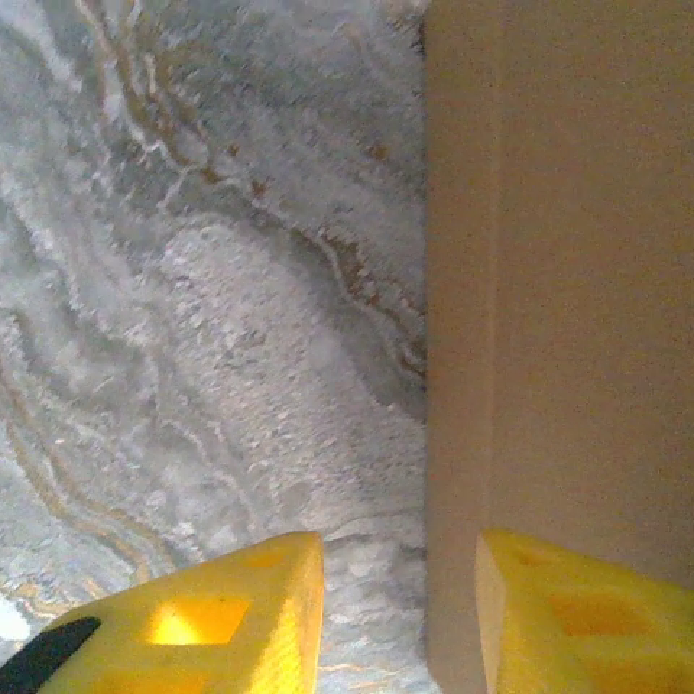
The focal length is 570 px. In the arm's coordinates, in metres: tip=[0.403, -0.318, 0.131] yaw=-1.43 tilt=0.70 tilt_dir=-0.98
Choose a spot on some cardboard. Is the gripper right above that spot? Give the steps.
Cardboard: at (636, 234)
Where the gripper would land: (187, 414)
Offset right in the picture: about 0.055 m
Offset up in the picture: about 0.053 m
Picture right, in the arm's axes = (cos(yaw), sin(yaw)) = (cos(-1.43), sin(-1.43)) = (0.140, -0.990)
Picture up, in the arm's axes = (-sin(yaw), cos(yaw)) = (0.990, 0.140)
Move = offset right * picture right + offset up * picture up = 0.055 * (0.140, -0.990) + 0.053 * (0.990, 0.140) = (0.060, -0.047) m
Target = tip + move = (0.403, -0.318) + (0.060, -0.047) = (0.463, -0.365) m
Length of the move = sqrt(0.060^2 + (-0.047)^2) = 0.076 m
Lined up (within 0.02 m)? 0.076 >= 0.02, so no
